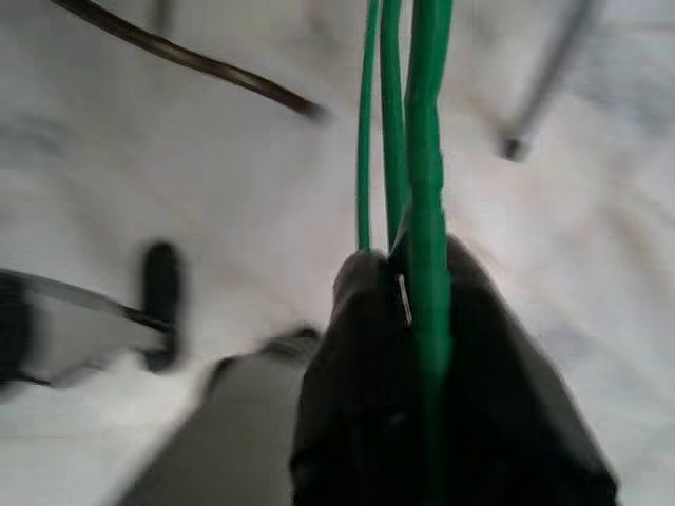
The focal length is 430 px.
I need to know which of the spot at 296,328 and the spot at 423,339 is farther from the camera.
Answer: the spot at 296,328
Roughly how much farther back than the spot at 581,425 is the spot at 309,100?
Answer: approximately 544 millimetres
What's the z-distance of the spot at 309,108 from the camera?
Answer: approximately 607 millimetres
